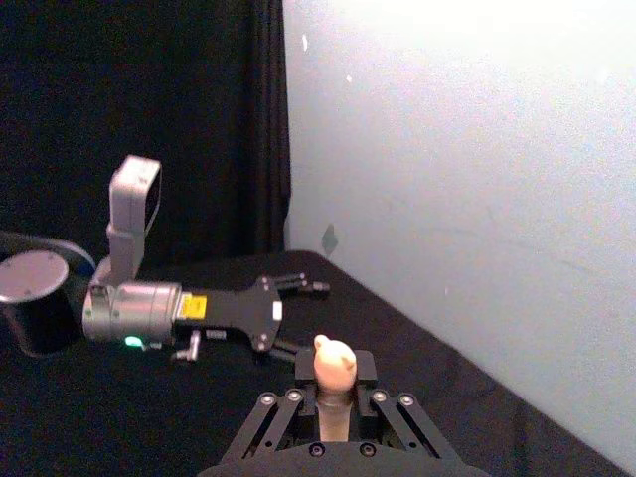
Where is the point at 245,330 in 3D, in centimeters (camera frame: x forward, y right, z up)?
(35.1, -6.2, -8.2)

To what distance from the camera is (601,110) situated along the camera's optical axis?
1.166ft

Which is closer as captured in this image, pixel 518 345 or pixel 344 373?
pixel 344 373

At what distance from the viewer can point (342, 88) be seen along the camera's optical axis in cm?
72.7

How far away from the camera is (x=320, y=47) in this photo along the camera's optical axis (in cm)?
77.7

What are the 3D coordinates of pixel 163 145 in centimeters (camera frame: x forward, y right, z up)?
(87.7, -34.2, 21.0)

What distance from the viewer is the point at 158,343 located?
1.181ft

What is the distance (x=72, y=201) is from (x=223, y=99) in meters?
0.397

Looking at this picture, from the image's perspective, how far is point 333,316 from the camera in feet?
2.069

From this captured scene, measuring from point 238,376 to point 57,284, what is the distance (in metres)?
0.247

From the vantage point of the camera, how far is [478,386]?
0.473 m

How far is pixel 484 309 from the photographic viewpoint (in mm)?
502

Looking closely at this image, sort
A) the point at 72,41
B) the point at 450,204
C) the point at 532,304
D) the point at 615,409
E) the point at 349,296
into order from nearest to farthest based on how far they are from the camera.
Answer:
1. the point at 615,409
2. the point at 532,304
3. the point at 450,204
4. the point at 349,296
5. the point at 72,41

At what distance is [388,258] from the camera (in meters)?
0.673

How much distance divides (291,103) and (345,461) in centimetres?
91.1

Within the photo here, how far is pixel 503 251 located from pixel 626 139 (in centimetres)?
17.0

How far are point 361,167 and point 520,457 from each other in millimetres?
490

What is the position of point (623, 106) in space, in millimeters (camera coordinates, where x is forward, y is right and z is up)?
(340, 270, 116)

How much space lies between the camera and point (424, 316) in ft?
1.991

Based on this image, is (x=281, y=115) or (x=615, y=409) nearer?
(x=615, y=409)

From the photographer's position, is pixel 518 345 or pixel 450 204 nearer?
pixel 518 345

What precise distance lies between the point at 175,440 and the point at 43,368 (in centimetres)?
22.5

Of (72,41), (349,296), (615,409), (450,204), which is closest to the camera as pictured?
(615,409)
